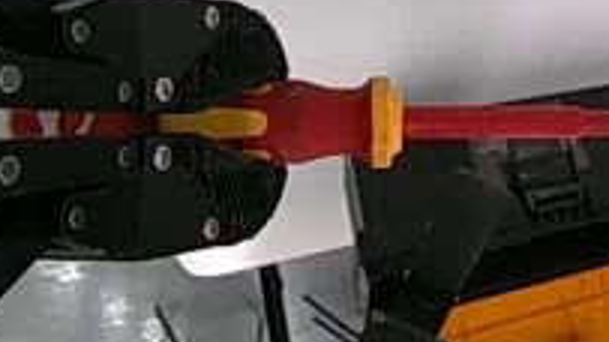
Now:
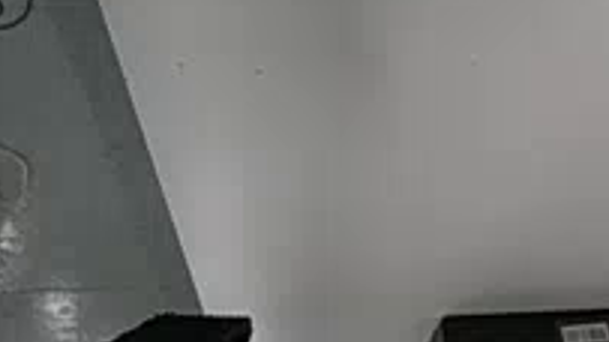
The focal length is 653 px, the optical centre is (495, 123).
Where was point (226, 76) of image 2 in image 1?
out of view
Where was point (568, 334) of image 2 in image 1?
hidden
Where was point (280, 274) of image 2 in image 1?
hidden
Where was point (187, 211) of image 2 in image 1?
hidden
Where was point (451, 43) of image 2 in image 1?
out of view
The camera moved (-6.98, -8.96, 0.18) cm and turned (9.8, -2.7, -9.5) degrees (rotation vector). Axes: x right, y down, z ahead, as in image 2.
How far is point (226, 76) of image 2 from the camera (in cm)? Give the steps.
Same point in image 1: out of view, so can't triangulate
Depth ≈ 31.3 cm
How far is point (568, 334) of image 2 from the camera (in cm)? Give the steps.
Same point in image 1: hidden, so can't triangulate
Depth ≈ 61.2 cm
